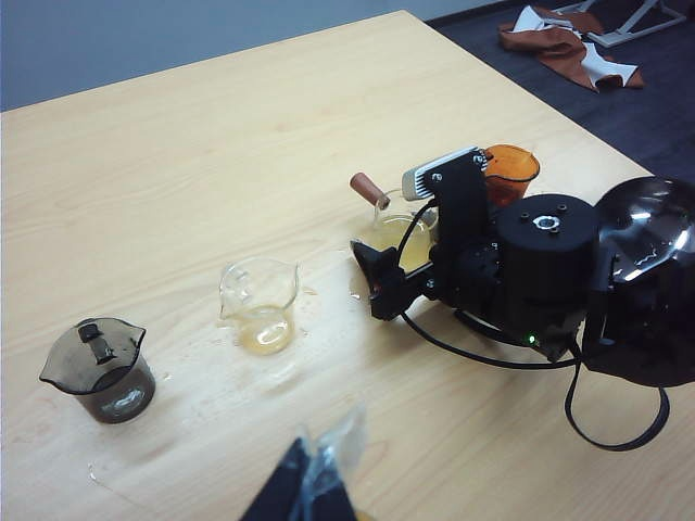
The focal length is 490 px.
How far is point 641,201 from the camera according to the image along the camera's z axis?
0.502 m

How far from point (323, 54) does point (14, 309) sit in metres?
0.525

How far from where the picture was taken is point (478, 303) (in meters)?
0.373

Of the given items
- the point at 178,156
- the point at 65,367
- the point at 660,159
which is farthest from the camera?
the point at 660,159

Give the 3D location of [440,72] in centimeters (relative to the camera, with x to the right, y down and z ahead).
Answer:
(12.2, -27.7, 72.1)

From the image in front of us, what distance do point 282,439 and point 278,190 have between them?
0.897 ft

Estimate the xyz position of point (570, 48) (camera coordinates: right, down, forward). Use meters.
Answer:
(0.991, -0.991, 2.298)

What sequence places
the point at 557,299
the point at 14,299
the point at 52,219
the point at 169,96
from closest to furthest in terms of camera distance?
the point at 557,299 → the point at 14,299 → the point at 52,219 → the point at 169,96

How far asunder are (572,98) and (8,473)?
226.5 centimetres

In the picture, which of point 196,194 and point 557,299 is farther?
point 196,194

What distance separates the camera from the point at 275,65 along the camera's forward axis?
707 millimetres

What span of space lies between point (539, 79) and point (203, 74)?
6.201 ft

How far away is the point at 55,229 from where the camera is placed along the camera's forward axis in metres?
0.485

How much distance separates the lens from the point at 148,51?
168.4 cm

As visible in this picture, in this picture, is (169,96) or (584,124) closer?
(169,96)

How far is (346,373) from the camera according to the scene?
403 millimetres

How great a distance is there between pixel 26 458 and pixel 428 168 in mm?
352

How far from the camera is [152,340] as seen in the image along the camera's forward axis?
41.3 centimetres

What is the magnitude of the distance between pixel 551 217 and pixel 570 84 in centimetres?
216.2

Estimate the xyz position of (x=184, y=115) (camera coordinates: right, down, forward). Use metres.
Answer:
(-0.215, -0.182, 0.616)

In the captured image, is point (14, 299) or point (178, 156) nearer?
point (14, 299)

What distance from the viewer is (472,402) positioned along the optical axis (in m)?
0.394

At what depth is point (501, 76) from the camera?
0.721 meters
